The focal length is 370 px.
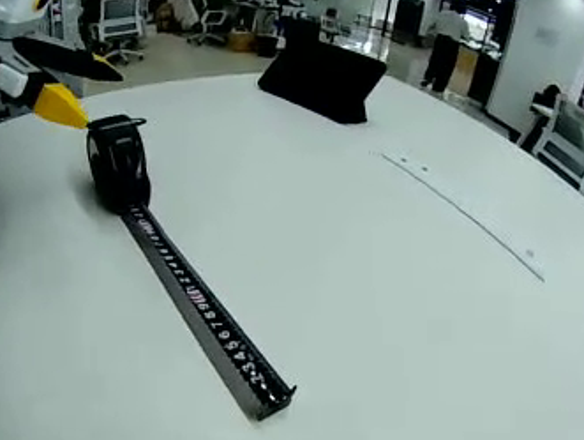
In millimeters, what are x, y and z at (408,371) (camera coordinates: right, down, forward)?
(93, 109, 259)

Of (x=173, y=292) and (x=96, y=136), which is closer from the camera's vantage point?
(x=173, y=292)

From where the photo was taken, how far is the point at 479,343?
0.299 meters

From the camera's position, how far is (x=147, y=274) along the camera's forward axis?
0.934 ft

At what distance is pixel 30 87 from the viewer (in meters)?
0.235

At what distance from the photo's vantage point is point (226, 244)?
0.333 m

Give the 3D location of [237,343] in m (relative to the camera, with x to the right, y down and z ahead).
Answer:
(-0.035, 0.080, 0.233)

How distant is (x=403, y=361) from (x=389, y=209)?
8.48 inches

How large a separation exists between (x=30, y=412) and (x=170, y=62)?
4373 mm

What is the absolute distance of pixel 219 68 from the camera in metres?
3.798

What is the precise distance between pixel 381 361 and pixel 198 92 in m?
0.602

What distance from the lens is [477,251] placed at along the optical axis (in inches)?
16.51

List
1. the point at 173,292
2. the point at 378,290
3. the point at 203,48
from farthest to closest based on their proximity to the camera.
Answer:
the point at 203,48 → the point at 378,290 → the point at 173,292

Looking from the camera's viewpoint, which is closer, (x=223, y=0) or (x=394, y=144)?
(x=394, y=144)

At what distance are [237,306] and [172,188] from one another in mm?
178

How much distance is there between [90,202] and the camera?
1.158 ft

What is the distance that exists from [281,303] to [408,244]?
0.174 metres

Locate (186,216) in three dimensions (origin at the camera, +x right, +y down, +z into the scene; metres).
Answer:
(-0.102, -0.005, 0.356)

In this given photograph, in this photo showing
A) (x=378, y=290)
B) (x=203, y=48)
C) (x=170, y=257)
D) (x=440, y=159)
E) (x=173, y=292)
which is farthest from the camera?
(x=203, y=48)

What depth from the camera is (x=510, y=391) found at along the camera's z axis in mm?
263

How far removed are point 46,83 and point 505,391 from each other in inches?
17.93

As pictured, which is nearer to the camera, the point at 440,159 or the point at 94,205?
the point at 94,205

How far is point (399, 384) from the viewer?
0.249m
